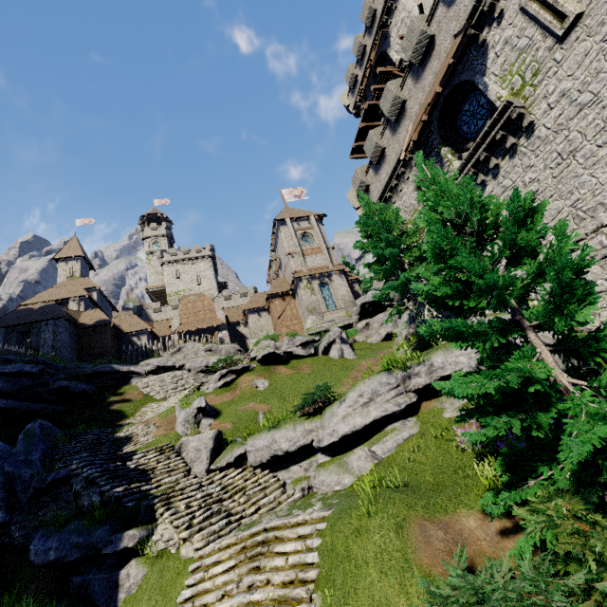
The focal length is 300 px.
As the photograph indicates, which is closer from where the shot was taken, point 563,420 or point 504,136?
point 563,420

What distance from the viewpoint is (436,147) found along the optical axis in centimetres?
1656

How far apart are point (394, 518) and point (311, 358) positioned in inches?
707

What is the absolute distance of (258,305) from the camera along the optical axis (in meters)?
39.8

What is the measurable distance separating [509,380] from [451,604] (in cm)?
308

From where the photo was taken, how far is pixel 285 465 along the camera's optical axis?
40.2ft

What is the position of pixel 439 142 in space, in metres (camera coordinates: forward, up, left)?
(16.16, 8.56, -7.25)

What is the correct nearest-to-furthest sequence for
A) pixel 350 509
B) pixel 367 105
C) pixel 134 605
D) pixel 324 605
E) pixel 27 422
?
pixel 324 605
pixel 350 509
pixel 134 605
pixel 27 422
pixel 367 105

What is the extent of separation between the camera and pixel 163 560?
8.95m

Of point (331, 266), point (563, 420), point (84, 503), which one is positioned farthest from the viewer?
point (331, 266)

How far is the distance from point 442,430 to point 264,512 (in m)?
6.37

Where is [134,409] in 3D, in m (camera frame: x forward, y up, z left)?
(23.14, -8.06, 12.91)

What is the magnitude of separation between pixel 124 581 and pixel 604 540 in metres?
11.6

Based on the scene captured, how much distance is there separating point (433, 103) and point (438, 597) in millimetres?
18397

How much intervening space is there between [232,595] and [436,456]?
19.3 feet

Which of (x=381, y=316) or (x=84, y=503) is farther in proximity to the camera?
(x=381, y=316)

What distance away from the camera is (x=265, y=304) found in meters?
40.1

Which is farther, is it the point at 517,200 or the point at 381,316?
the point at 381,316

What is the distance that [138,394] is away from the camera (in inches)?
973

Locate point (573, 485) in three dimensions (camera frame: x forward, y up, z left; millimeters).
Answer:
(4352, -2604, -3869)

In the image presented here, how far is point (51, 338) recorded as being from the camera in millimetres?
28328

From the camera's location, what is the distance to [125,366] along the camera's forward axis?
84.0ft

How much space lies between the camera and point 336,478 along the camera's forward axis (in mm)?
9906
